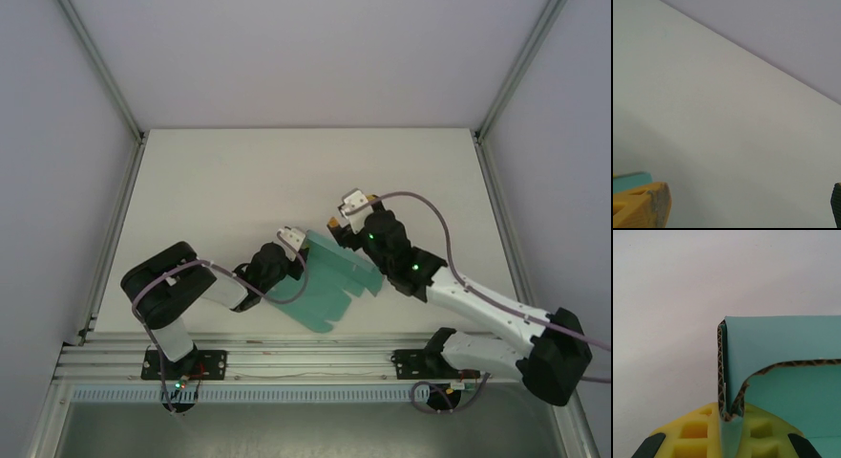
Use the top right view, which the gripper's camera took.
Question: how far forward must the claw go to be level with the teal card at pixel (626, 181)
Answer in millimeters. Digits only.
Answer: 78

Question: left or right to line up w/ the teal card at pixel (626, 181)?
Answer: left

